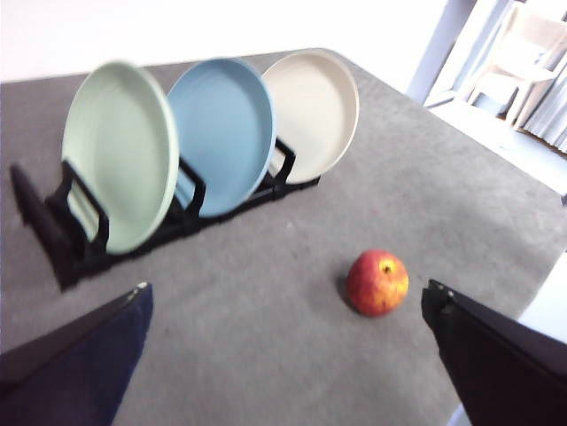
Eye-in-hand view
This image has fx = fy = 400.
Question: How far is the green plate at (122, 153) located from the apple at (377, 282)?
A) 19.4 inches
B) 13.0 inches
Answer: B

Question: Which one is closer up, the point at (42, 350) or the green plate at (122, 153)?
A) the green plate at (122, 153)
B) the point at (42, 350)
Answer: B

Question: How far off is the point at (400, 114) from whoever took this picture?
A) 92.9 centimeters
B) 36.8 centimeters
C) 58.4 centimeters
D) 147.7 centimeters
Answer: A

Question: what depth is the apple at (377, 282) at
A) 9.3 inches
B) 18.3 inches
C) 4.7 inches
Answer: B

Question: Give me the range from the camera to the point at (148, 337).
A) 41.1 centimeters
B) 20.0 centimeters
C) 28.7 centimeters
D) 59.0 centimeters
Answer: A

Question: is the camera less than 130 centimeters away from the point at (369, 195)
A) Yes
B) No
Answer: A

